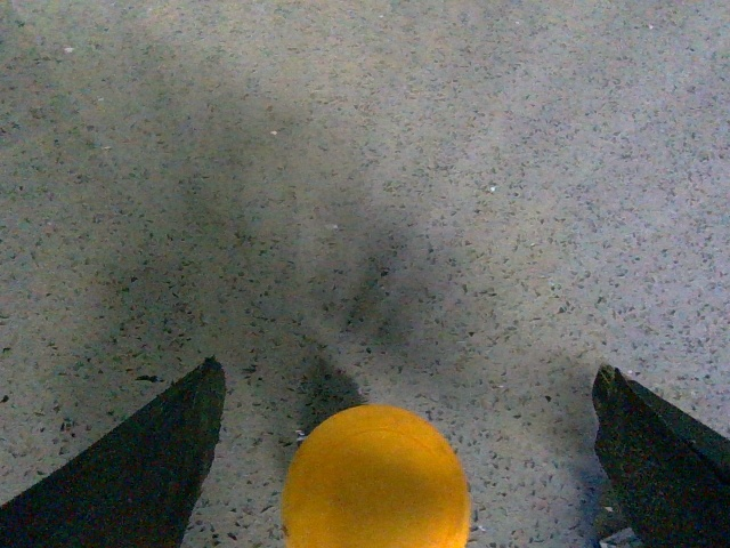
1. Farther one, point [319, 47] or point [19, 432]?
point [319, 47]
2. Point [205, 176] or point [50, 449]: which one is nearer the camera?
point [50, 449]
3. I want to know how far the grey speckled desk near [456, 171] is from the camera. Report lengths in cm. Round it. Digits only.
22
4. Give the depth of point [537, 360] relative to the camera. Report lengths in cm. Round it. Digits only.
18
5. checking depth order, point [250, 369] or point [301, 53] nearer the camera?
point [250, 369]
